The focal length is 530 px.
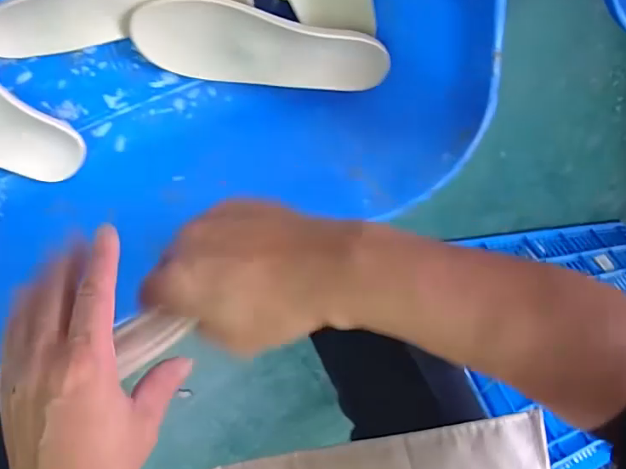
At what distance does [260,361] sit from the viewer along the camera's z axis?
90.8cm

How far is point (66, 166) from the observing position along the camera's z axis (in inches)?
18.52

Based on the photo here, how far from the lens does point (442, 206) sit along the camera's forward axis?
2.722ft

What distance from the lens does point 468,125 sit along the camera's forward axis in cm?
47.1

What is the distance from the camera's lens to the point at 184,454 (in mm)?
1007

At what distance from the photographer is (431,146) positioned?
48.8 cm

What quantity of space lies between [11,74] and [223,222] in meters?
0.290

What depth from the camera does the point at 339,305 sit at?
27.1 centimetres

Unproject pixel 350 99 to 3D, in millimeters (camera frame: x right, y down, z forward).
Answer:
(39, -135, 509)

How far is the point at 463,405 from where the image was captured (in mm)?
397

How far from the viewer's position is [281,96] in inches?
20.35

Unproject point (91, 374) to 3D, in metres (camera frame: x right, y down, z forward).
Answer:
(-0.109, 0.066, 0.234)

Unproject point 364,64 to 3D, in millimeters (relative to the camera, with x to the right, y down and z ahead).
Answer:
(50, -160, 472)
